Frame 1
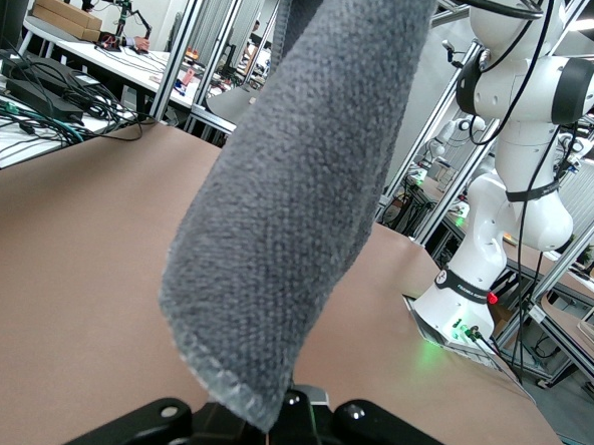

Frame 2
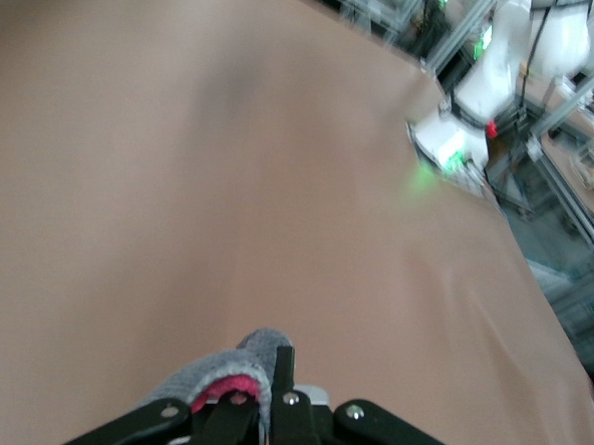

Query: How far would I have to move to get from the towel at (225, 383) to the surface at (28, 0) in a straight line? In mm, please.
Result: It's about 797 mm.
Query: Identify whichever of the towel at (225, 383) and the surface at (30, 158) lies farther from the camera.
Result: The surface at (30, 158) lies farther out.
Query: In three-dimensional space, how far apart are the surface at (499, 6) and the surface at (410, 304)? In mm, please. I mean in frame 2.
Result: ~692 mm
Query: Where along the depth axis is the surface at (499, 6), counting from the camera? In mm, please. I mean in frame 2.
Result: I'd estimate 839 mm.
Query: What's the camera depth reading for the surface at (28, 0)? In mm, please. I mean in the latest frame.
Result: Close to 648 mm.
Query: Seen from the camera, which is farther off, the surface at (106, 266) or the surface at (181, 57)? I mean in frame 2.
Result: The more distant is the surface at (181, 57).
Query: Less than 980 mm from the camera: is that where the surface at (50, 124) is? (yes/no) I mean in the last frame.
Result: yes
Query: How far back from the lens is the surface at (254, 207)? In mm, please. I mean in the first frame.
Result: 83 mm.
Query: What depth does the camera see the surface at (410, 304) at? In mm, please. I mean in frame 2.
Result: The depth is 620 mm.
